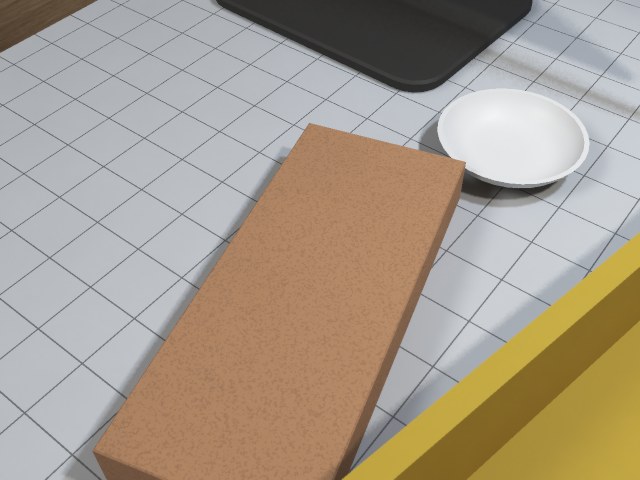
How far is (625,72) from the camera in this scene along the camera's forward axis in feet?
1.77

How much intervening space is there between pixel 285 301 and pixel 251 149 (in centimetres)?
15.5

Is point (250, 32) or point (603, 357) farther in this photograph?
point (250, 32)

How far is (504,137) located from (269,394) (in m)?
0.25

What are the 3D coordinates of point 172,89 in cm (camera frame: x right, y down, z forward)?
(-10.5, -10.8, 53.4)

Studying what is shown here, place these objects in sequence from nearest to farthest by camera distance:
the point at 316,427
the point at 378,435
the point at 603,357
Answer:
the point at 316,427
the point at 378,435
the point at 603,357

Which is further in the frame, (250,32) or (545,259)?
(250,32)

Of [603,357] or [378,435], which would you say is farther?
[603,357]

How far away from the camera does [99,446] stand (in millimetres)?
313

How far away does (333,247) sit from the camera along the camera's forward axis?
1.271 ft

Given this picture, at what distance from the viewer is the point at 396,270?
376 mm

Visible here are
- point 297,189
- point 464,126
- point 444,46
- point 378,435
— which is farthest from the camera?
point 444,46

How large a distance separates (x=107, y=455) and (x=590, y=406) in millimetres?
221

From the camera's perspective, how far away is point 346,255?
384 millimetres

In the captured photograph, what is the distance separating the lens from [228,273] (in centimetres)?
37.6

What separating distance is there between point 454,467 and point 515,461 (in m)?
0.05

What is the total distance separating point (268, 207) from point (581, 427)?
0.632 ft

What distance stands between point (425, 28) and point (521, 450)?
34.1 cm

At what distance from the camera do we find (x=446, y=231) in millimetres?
436

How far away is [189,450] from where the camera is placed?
31.1 centimetres

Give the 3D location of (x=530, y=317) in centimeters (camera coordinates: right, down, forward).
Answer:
(11.1, 4.1, 39.4)

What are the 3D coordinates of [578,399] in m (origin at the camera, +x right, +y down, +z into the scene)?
(0.124, 0.076, 0.357)

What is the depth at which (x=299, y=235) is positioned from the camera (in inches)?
15.49
